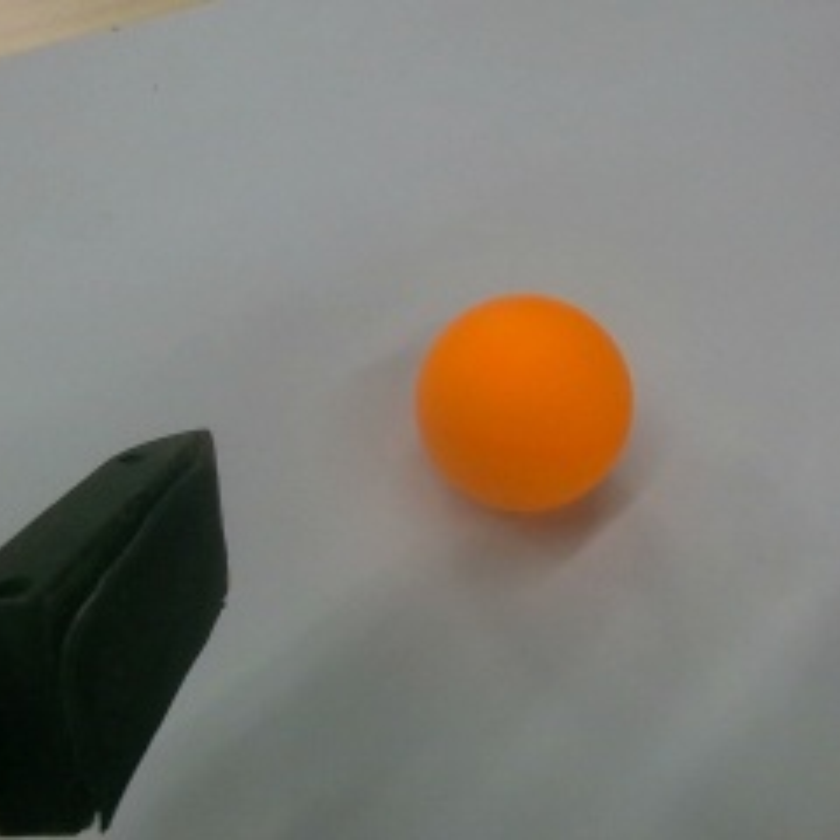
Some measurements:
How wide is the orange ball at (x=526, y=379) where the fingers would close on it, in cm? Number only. 3.8
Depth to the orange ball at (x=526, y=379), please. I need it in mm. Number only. 127
